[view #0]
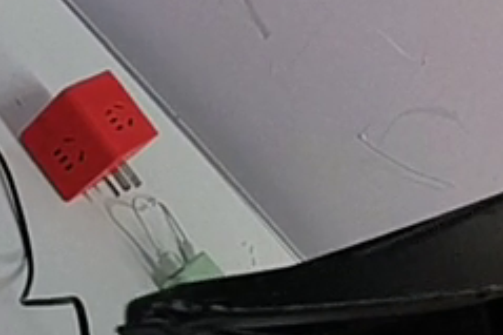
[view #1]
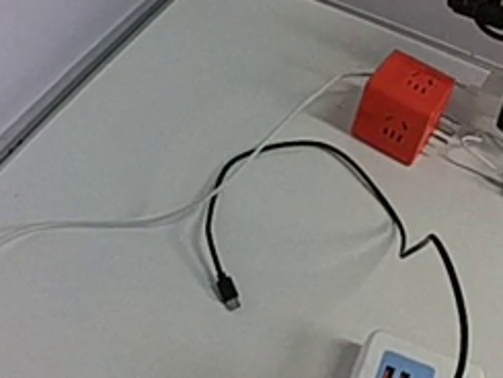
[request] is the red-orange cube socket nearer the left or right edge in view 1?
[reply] Right.
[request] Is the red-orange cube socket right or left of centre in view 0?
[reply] Left.
